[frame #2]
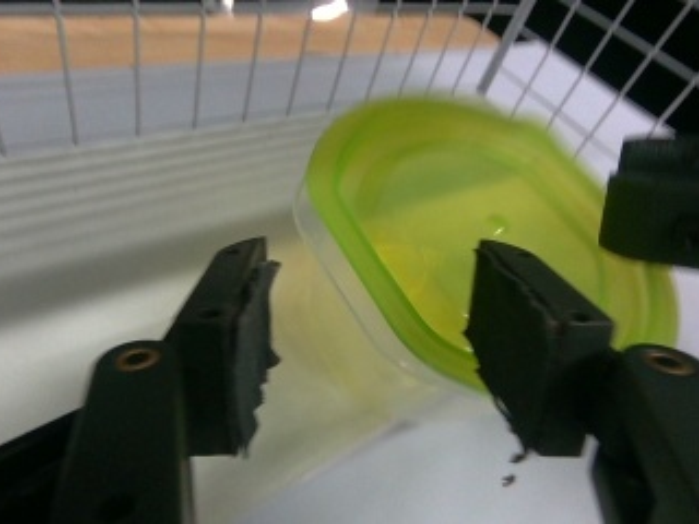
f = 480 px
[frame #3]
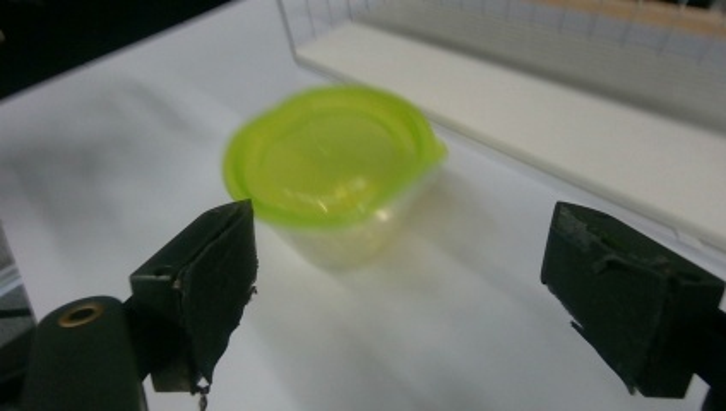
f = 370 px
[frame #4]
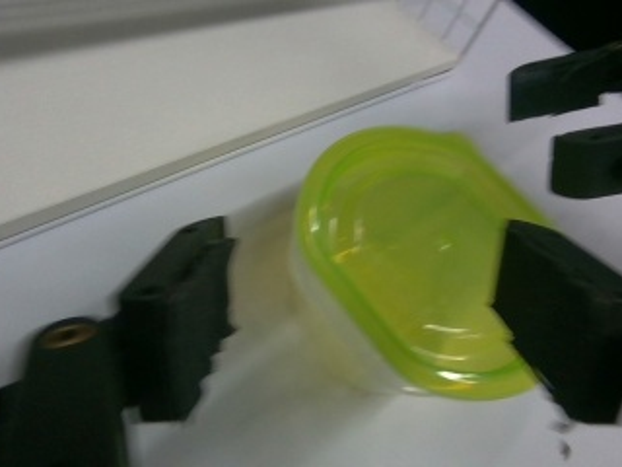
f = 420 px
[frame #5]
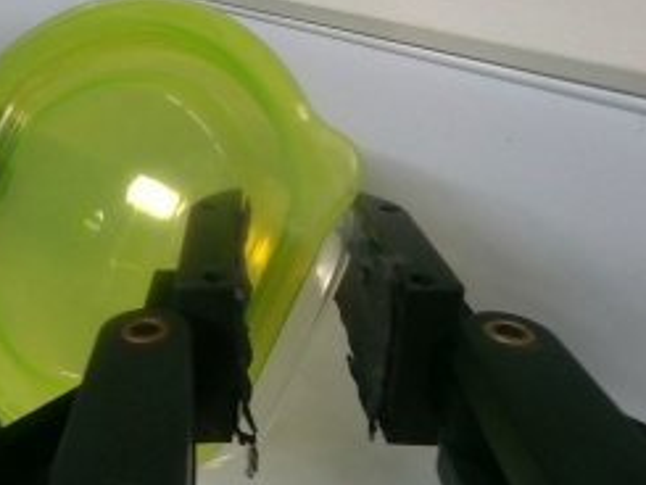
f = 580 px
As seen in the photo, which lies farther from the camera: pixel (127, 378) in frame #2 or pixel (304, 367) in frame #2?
Pixel (304, 367) in frame #2

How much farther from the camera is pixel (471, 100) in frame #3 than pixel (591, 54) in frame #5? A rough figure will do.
10 cm

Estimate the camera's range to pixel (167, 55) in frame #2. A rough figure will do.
30 cm

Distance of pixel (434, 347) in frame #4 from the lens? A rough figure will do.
13 cm

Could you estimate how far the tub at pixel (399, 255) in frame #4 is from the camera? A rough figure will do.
15 cm

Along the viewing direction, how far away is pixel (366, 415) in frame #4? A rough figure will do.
17 cm

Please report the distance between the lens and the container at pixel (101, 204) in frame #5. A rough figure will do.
13 cm

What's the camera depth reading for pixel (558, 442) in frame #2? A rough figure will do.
8 cm

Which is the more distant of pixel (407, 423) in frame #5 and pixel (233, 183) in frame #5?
Pixel (233, 183) in frame #5

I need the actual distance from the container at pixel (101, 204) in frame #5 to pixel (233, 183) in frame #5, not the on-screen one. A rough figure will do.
3 cm

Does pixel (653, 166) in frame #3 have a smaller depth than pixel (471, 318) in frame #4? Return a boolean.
False

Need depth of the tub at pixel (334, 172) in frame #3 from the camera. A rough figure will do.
18 cm

